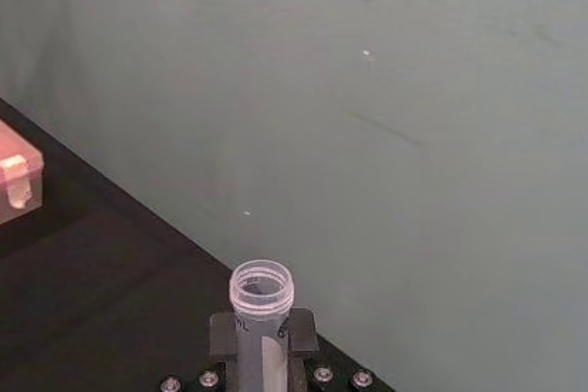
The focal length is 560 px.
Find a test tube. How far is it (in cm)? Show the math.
Pixel: (256, 274)
Endpoints: (237, 351), (287, 351)
Apparent span = 287 − 237 = 50 px
Physical span ≈ 1.3 cm
Distance from the camera = focal length × physical span / apparent span = 560 × 1.3 / 50 = 14.6 cm
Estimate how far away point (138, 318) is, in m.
0.401
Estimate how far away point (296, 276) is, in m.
0.910
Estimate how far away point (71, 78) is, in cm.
114.7
